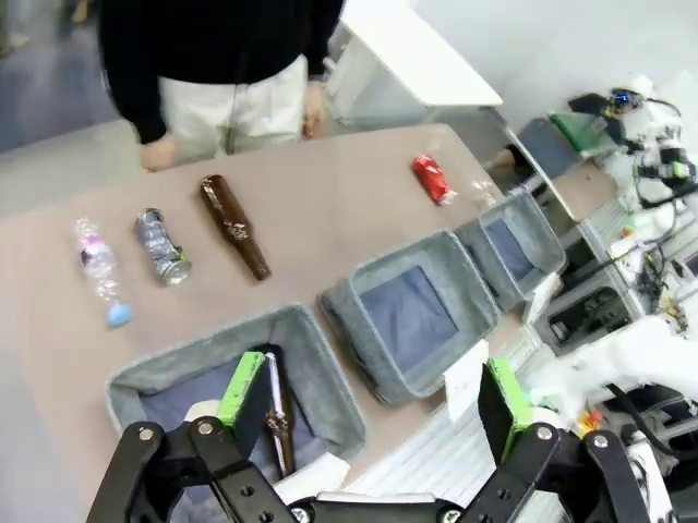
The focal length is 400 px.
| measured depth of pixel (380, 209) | 0.832 meters |
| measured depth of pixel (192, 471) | 0.093 meters |
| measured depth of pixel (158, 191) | 0.622 meters |
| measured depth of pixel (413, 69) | 1.269 meters |
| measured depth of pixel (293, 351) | 0.549 meters |
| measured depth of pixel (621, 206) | 2.185 meters |
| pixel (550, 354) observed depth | 1.058 meters |
